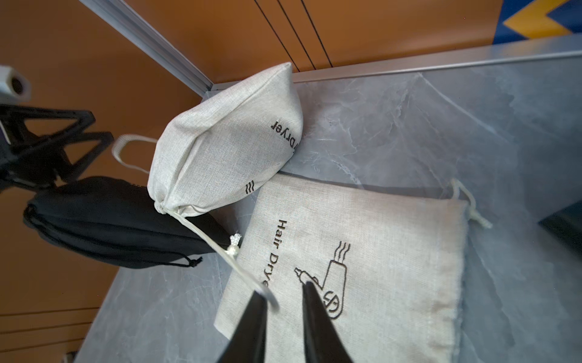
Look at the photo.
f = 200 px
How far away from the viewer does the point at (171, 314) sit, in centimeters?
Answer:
33.5 cm
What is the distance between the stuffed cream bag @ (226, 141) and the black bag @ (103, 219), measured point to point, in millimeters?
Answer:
157 mm
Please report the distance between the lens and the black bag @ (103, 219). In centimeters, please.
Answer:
22.1 cm
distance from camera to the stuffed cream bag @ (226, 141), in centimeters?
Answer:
21.5 cm
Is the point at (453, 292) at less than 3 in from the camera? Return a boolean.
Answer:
False
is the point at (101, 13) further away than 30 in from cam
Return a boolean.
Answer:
False
